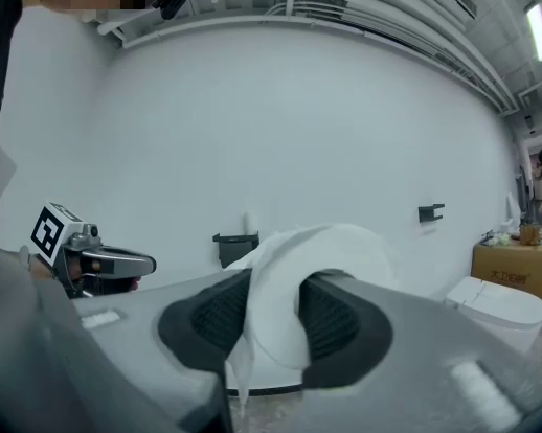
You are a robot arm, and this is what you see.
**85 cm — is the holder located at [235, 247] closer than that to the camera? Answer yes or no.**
yes

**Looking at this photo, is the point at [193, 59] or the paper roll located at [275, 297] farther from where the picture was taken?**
the point at [193, 59]

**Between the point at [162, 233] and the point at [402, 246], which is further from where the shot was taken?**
the point at [402, 246]

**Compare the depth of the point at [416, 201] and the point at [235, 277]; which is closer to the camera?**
the point at [235, 277]

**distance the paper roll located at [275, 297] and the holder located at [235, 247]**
56.0 cm

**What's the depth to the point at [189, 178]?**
70.3 cm

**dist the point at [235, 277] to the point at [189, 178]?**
73.9 cm

